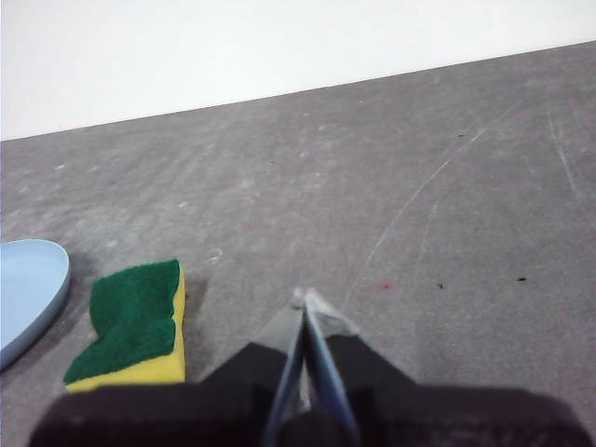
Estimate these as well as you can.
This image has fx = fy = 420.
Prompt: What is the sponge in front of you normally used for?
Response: It is normally used for scrubbing and cleaning dishes or surfaces.

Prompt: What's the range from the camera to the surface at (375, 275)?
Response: Maybe 31.9 centimeters.

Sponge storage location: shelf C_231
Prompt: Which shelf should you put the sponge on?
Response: The sponge should go on shelf C_231.

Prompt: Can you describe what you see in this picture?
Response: I see a scuffed grey surface with a green and yellow sponge and part of a light blue plate on the left, and my dark gripper at the bottom.

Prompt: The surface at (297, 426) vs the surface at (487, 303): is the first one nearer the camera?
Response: yes

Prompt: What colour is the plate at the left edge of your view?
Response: Light blue

